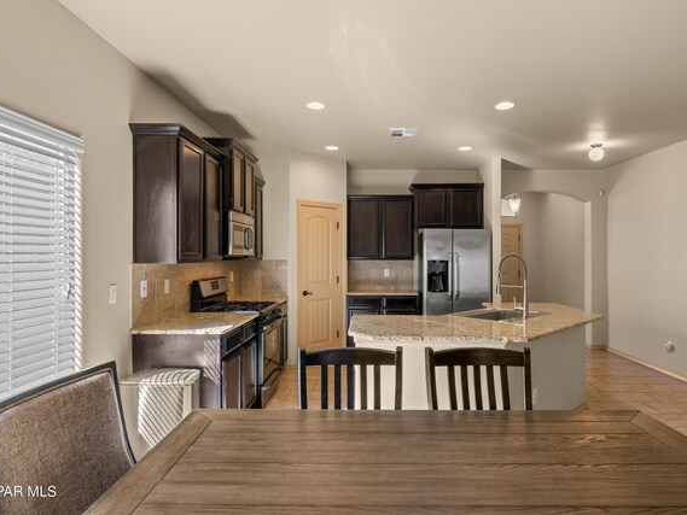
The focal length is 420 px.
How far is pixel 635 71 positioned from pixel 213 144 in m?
3.30

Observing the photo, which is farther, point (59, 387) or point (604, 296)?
point (604, 296)

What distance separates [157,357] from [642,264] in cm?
554

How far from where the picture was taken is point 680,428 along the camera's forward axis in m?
3.20

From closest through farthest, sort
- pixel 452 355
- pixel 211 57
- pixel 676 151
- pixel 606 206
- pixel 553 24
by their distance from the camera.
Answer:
1. pixel 452 355
2. pixel 553 24
3. pixel 211 57
4. pixel 676 151
5. pixel 606 206

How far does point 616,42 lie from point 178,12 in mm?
2494

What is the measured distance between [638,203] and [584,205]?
36.5 inches

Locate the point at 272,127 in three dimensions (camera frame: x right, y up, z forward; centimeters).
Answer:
(-71, 131, 426)

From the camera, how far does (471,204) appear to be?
562 cm

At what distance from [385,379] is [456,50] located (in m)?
2.13

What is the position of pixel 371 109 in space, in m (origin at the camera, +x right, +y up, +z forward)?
(0.24, 1.29, 3.67)

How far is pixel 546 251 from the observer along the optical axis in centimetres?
781

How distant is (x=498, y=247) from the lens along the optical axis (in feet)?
17.3

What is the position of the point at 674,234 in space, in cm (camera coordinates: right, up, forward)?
(376, 26, 467)

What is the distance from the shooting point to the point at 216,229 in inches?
139

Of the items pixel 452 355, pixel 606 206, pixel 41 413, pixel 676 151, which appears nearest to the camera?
pixel 41 413

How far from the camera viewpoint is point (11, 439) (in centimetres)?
98

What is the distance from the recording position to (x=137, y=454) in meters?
2.72

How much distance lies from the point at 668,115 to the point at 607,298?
3018 mm

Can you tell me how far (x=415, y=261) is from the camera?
6.06 metres

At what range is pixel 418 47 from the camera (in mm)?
2581

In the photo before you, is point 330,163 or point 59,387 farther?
point 330,163
